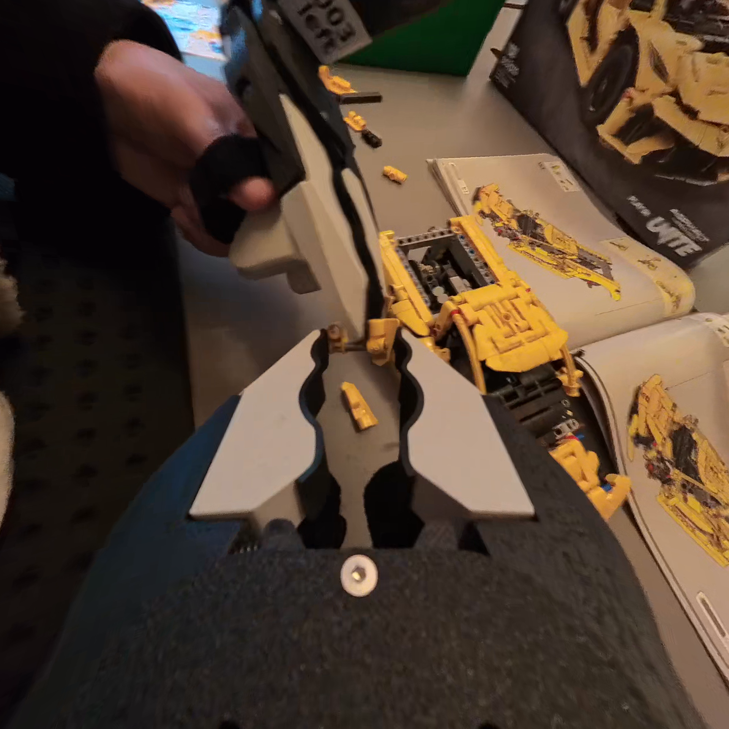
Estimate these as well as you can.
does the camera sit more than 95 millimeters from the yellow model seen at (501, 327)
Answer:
yes
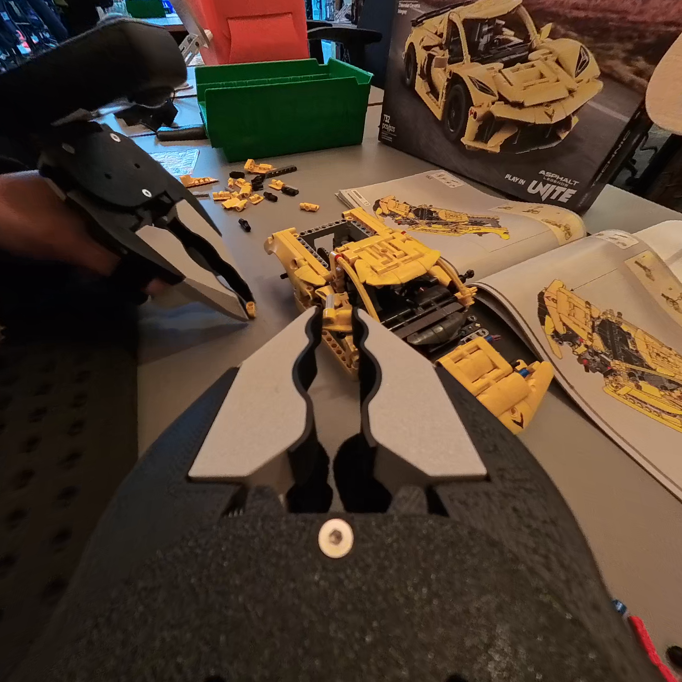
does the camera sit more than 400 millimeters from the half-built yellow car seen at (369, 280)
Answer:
no
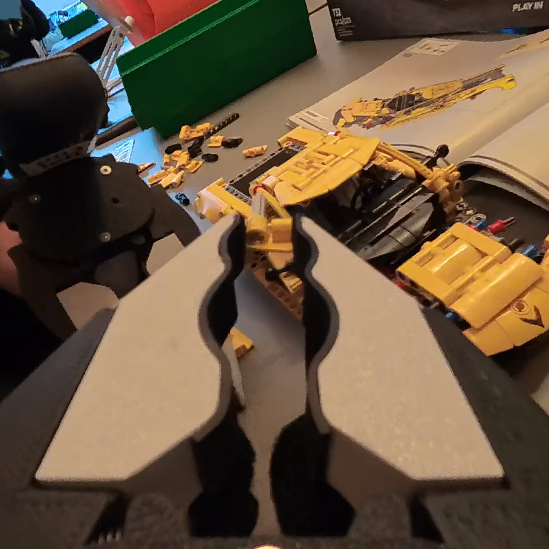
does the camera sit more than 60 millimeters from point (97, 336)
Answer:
yes
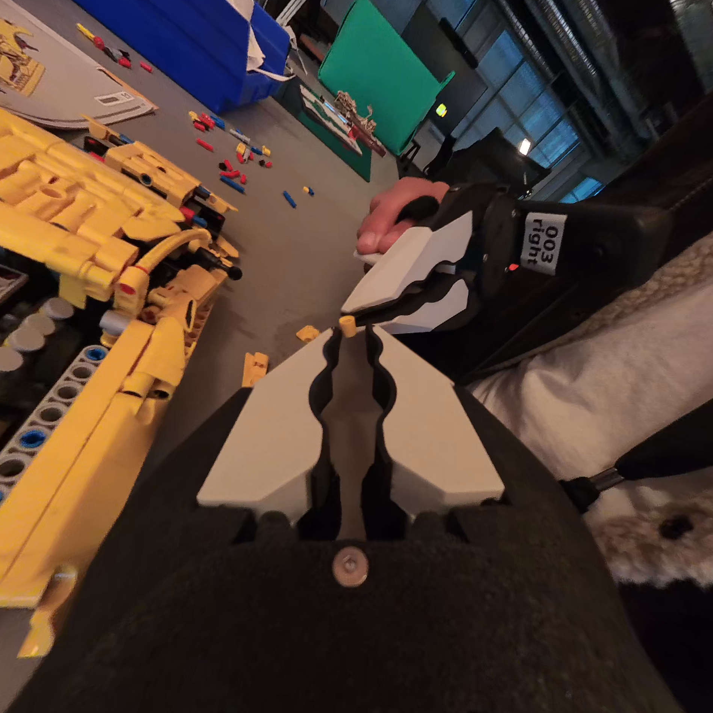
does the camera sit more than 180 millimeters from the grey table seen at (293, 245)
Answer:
yes
